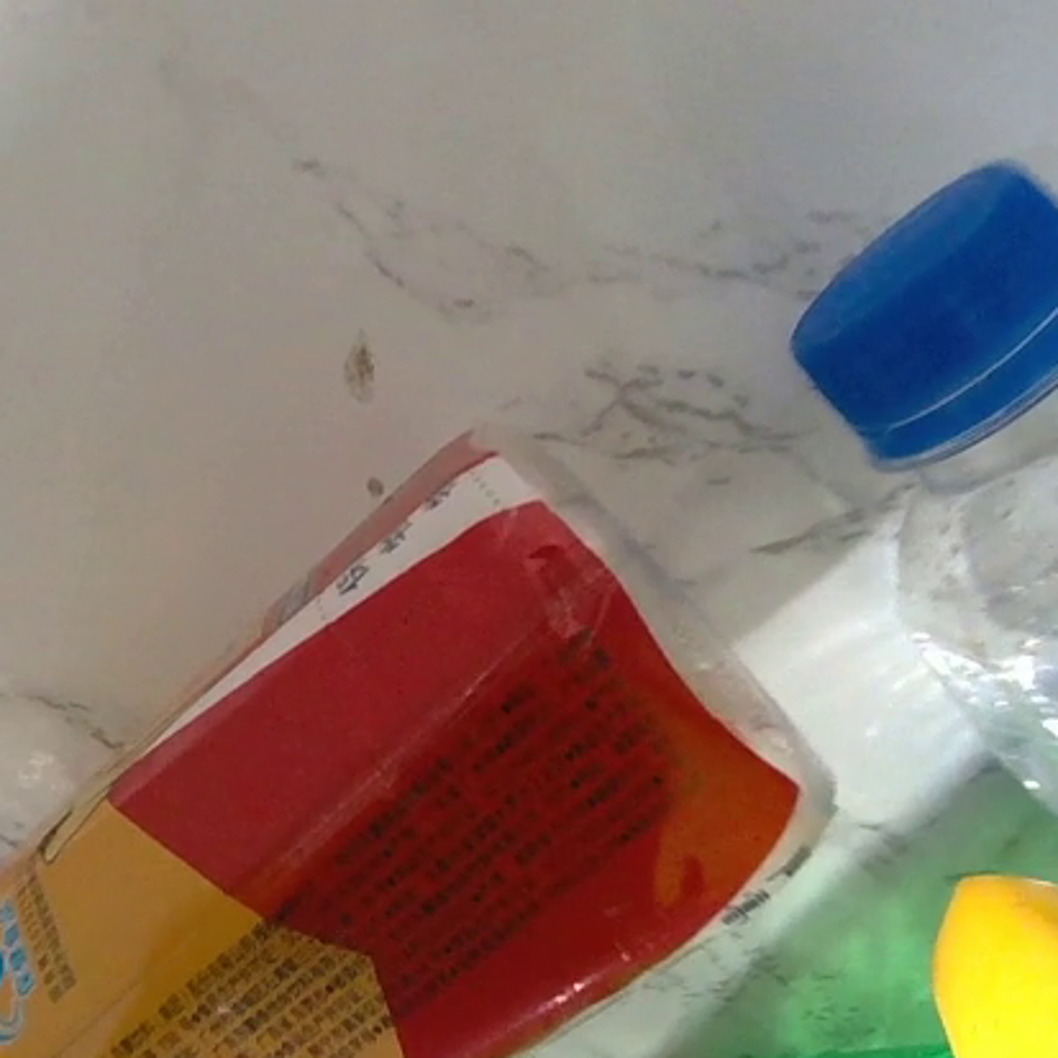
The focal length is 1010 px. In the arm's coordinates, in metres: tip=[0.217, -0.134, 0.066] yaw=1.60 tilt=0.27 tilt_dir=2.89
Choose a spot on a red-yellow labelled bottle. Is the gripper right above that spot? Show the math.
Red-yellow labelled bottle: pixel (377, 872)
Going straight down, the gripper lands at: (434, 922)
Gap right in the image ≈ -0.006 m
Gap up in the image ≈ 0.006 m
Image right, in the arm's axes = (cos(yaw), sin(yaw)) = (cos(1.60), sin(1.60)) = (-0.029, 1.000)
Image up, in the arm's axes = (-sin(yaw), cos(yaw)) = (-1.000, -0.029)
Move = gap right × image right + gap up × image up = -0.006 × (-0.029, 1.000) + 0.006 × (-1.000, -0.029) = (-0.006, -0.006) m
New position = tip + move = (0.217, -0.134) + (-0.006, -0.006) = (0.211, -0.140) m
Distance to move = √((-0.006)² + (-0.006)²) = 0.008 m
Lined up (within 0.02 m)? 0.008 < 0.02, so yes
